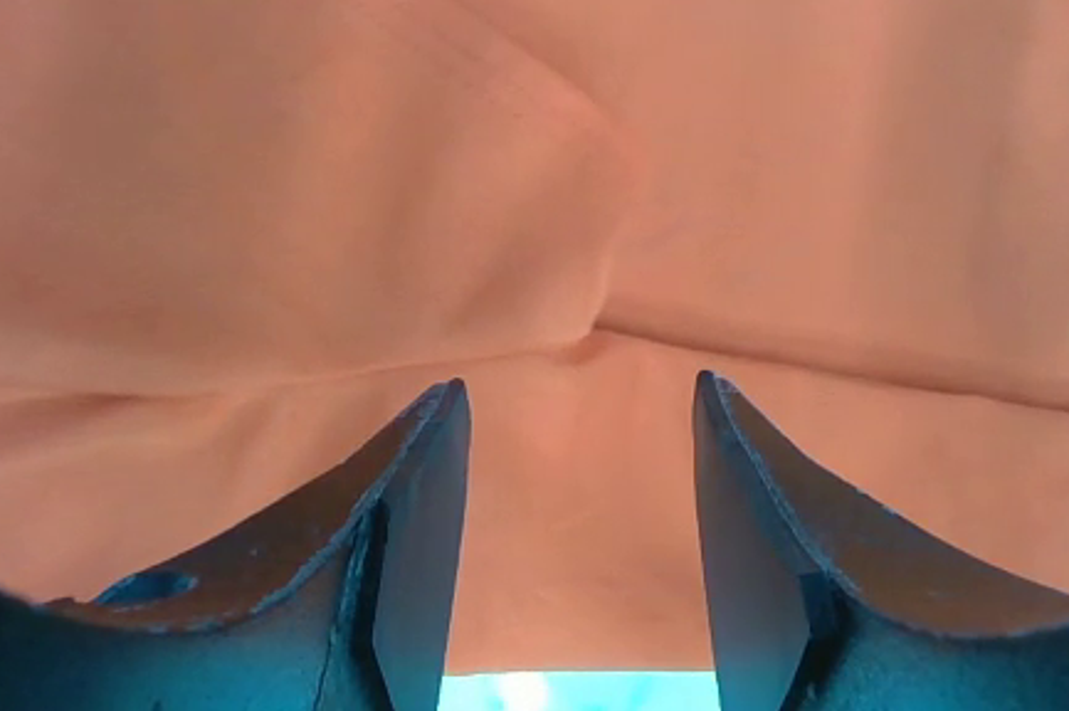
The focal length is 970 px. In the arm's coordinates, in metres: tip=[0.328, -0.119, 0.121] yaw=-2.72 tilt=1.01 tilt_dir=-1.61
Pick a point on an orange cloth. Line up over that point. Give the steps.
Orange cloth: pixel (280, 60)
Spot straight below the gripper: (325, 355)
Offset right in the picture: about -0.012 m
Offset up in the picture: about 0.071 m
Picture right, in the arm's axes = (cos(yaw), sin(yaw)) = (cos(-2.72), sin(-2.72)) = (-0.912, -0.409)
Picture up, in the arm's axes = (-sin(yaw), cos(yaw)) = (0.409, -0.912)
Move = offset right * picture right + offset up * picture up = -0.012 * (-0.912, -0.409) + 0.071 * (0.409, -0.912) = (0.040, -0.060) m
New position = tip + move = (0.328, -0.119) + (0.040, -0.060) = (0.368, -0.179) m
Length of the move = sqrt(0.040^2 + (-0.060)^2) = 0.072 m
Lined up before the move (within 0.02 m)? 0.072 >= 0.02, so no
